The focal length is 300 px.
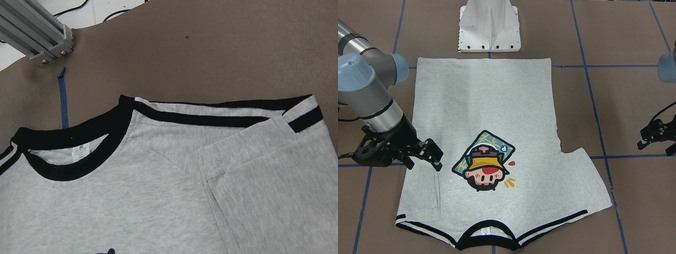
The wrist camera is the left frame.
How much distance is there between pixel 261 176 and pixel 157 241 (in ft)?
0.408

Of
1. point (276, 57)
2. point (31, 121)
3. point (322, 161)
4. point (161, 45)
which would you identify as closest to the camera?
point (322, 161)

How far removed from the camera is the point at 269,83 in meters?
0.322

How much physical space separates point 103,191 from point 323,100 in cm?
25.1

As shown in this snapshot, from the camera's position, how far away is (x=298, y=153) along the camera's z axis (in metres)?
0.279

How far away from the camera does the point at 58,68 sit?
16.99 inches

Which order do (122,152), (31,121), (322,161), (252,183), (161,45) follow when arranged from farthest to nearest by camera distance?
(31,121)
(161,45)
(122,152)
(252,183)
(322,161)

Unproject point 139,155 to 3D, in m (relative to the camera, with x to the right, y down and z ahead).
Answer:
(-0.034, 0.032, 0.345)

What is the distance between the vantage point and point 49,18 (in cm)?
38.7

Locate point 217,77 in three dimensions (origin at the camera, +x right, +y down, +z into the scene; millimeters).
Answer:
(55, -56, 344)

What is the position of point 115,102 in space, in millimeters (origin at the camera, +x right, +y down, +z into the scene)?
(-68, -32, 382)

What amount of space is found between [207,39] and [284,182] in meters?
0.184

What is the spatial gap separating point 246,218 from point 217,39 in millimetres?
201

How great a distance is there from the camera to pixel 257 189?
0.290m

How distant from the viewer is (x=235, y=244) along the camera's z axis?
0.283m

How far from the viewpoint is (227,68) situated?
34.3 cm

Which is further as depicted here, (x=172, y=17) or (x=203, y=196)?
(x=172, y=17)

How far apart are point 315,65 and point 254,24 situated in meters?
0.083

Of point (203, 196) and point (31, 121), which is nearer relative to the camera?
point (203, 196)

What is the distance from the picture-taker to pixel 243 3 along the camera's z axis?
0.361 metres

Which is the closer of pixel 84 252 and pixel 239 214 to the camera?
pixel 239 214

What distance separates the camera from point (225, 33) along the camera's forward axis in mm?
357

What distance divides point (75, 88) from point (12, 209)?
0.179 meters
